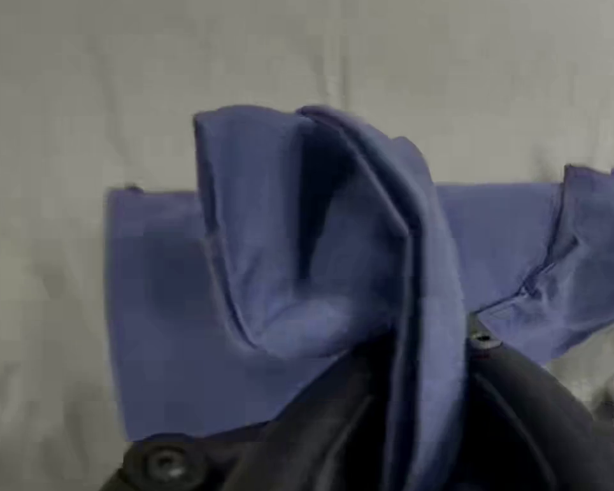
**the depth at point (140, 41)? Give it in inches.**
7.5 inches

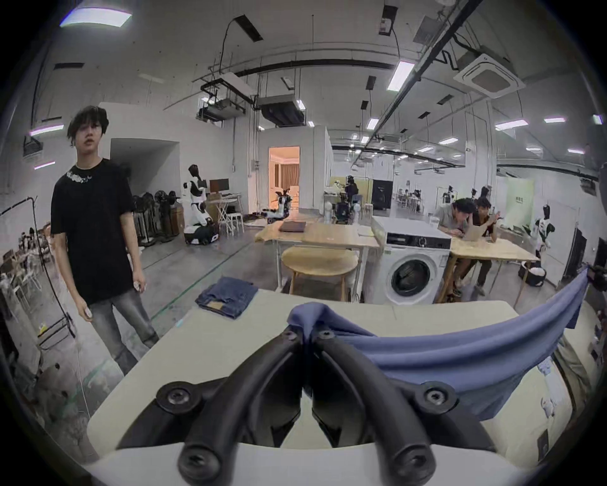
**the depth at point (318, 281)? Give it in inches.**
83.7 inches

